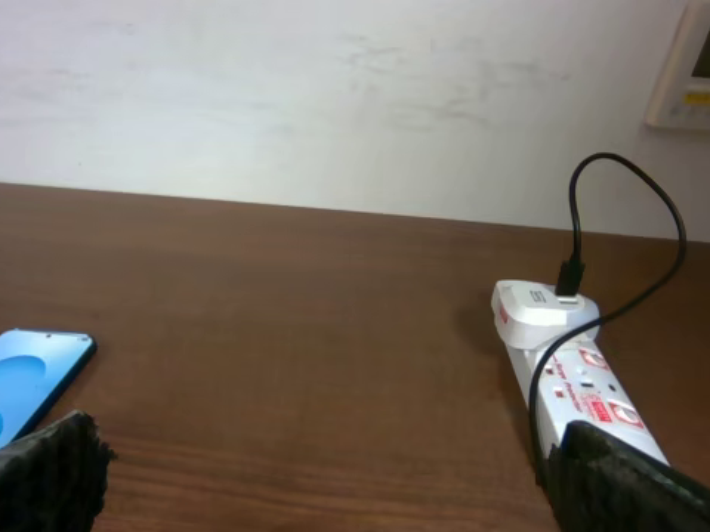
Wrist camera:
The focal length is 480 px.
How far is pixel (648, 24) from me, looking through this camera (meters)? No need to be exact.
0.52 meters
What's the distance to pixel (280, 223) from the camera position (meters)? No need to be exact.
0.58 meters
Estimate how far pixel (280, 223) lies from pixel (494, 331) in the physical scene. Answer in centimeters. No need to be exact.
28 centimeters
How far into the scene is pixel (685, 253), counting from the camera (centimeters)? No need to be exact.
61 centimeters
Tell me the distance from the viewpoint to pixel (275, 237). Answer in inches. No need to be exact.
21 inches
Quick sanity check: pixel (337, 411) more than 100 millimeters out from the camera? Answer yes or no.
Yes
